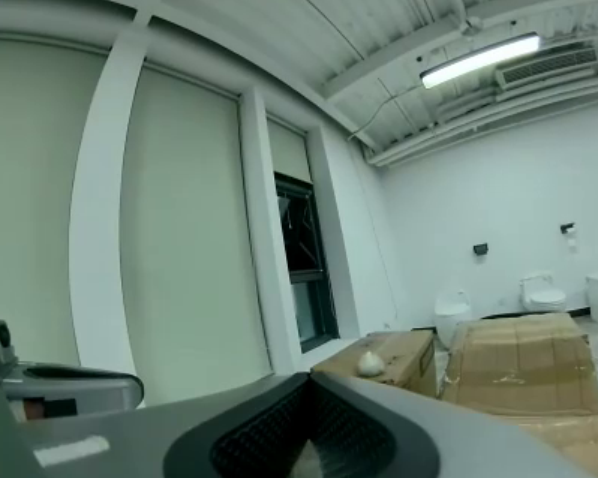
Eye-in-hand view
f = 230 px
[request] In three-dimensional space, how far apart are the spot at (450,234) and the spot at (382,265) (feet)? A rough figure will do.
[reply] 3 feet
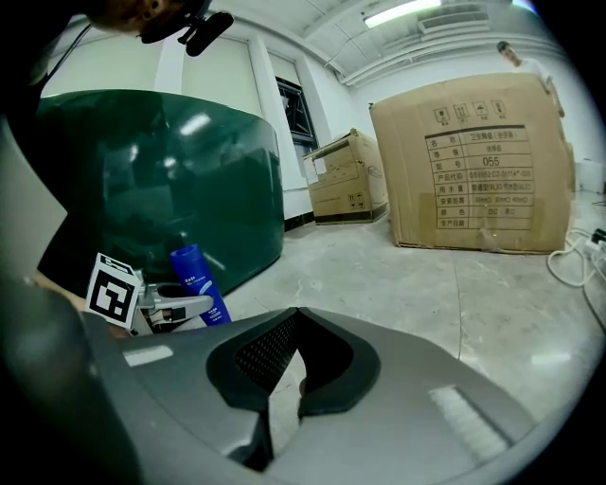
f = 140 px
[request] In three-dimensional space, how far apart are the spot at (186,275) and the spot at (365,181) (feet)? A rough figure will do.
[reply] 3 feet
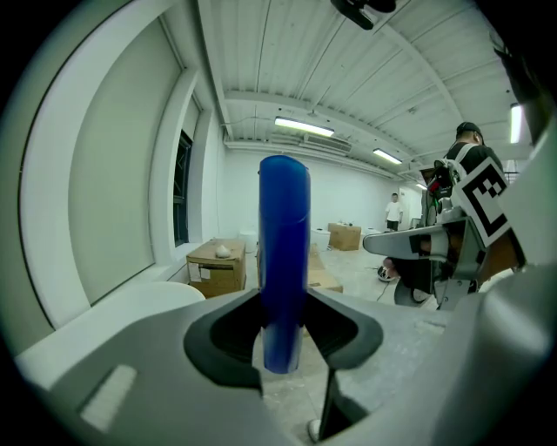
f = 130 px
[request] In three-dimensional space, how far apart are the spot at (213,200) and the spot at (339,230) (feet)? A rough figure will do.
[reply] 10 feet
